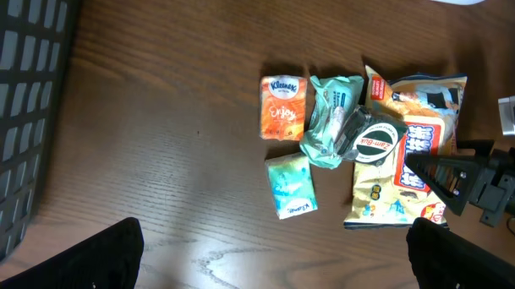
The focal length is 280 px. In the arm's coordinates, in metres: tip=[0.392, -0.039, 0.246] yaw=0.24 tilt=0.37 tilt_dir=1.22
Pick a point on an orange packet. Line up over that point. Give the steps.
Orange packet: at (282, 87)
Going straight down, the gripper lands at: (228, 133)
Error right in the image ≈ 0.061 m
Error up in the image ≈ 0.057 m
Image right, in the arm's axes = (cos(yaw), sin(yaw)) = (cos(0.24), sin(0.24)) = (0.971, 0.238)
Image up, in the arm's axes = (-sin(yaw), cos(yaw)) = (-0.238, 0.971)
Move = error right × image right + error up × image up = 0.061 × (0.971, 0.238) + 0.057 × (-0.238, 0.971) = (0.046, 0.070) m
Target = tip + move = (0.392, -0.039) + (0.046, 0.070) = (0.438, 0.031) m
Distance to move = √(0.046² + 0.070²) = 0.084 m
Lined up before moving (within 0.02 m)? 0.084 ≥ 0.02, so no
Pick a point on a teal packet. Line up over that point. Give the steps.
Teal packet: at (339, 89)
Going straight down, the gripper lands at: (228, 133)
Error right in the image ≈ 0.130 m
Error up in the image ≈ 0.055 m
Image right, in the arm's axes = (cos(yaw), sin(yaw)) = (cos(0.24), sin(0.24)) = (0.971, 0.238)
Image up, in the arm's axes = (-sin(yaw), cos(yaw)) = (-0.238, 0.971)
Move = error right × image right + error up × image up = 0.130 × (0.971, 0.238) + 0.055 × (-0.238, 0.971) = (0.113, 0.084) m
Target = tip + move = (0.392, -0.039) + (0.113, 0.084) = (0.505, 0.045) m
Distance to move = √(0.113² + 0.084²) = 0.141 m
Lined up before moving (within 0.02 m)? 0.141 ≥ 0.02, so no
